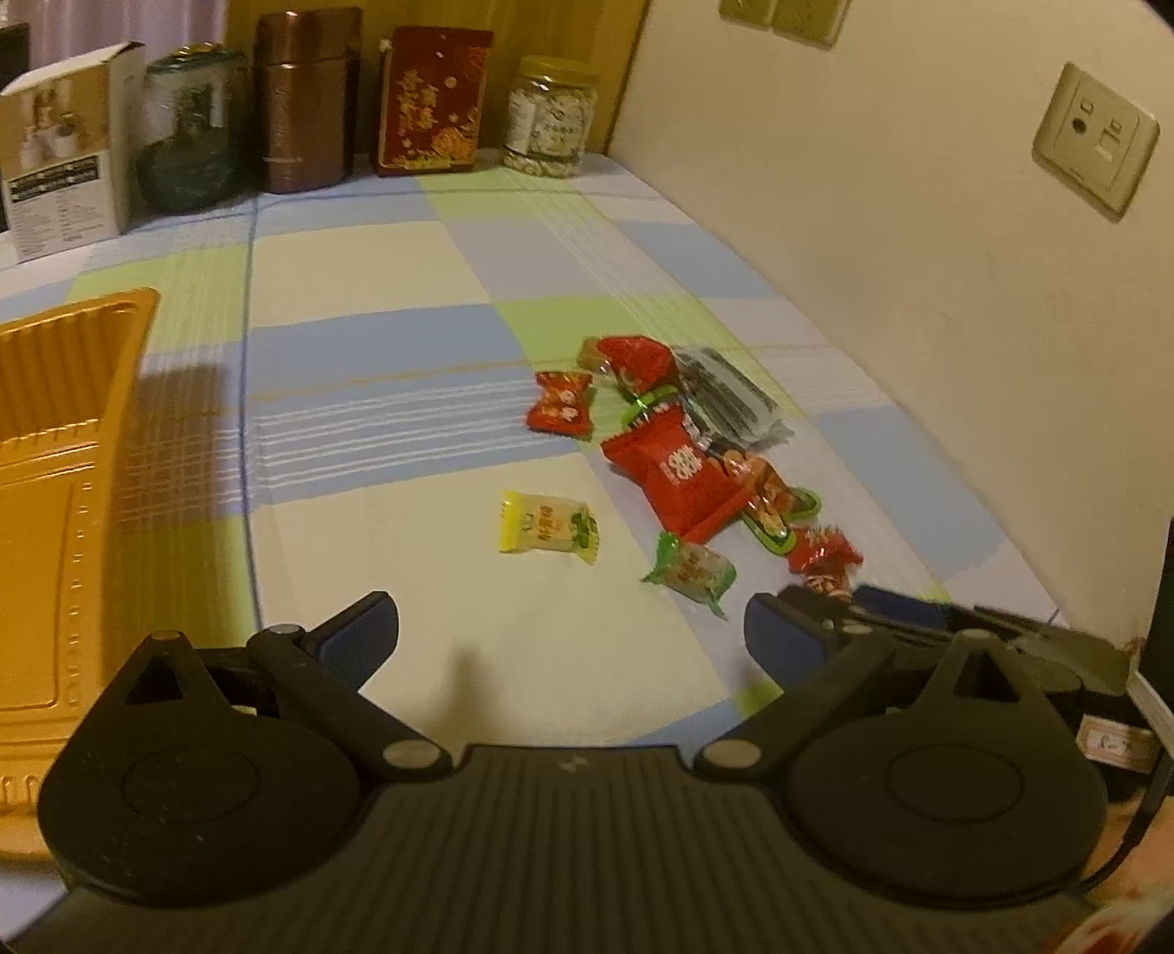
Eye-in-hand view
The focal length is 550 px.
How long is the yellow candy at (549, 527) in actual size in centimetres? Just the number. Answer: 4.6
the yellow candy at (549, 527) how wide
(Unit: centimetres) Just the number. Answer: 2.5
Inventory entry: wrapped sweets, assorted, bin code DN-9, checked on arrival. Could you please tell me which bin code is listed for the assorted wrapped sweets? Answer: DN-9
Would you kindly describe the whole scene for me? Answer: A gripper reaches over a table covered with a checked cloth, where a small pile of wrapped sweets and packets lies near the wall. A yellow-orange plastic tray sits on the left. A box, jars, a metallic brown canister and a red packet stand along the back.
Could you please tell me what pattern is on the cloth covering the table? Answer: A plaid check pattern
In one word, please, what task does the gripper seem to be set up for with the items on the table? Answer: Sorting
